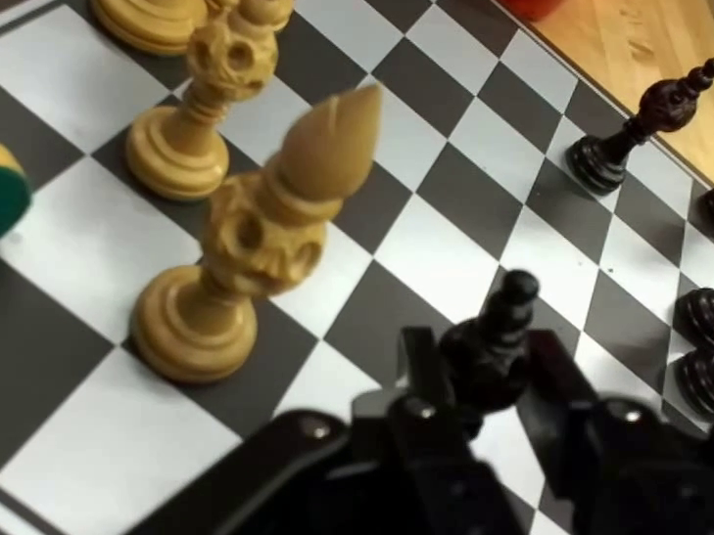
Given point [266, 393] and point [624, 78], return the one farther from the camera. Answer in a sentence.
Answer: Checking point [266, 393] against point [624, 78], the farther from the camera turns out to be point [624, 78].
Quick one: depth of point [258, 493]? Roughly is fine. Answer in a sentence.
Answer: By my estimate, point [258, 493] is 0.10 meters from the camera.
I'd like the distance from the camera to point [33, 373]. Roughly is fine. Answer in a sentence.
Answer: In camera coordinates, point [33, 373] has a depth of 0.15 meters.
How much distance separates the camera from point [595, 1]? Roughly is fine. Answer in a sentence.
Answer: By my estimate, point [595, 1] is 0.49 meters from the camera.
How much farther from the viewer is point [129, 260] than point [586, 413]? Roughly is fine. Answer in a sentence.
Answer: Subtracting the depth of point [586, 413] from that of point [129, 260] gives 0.05 meters.
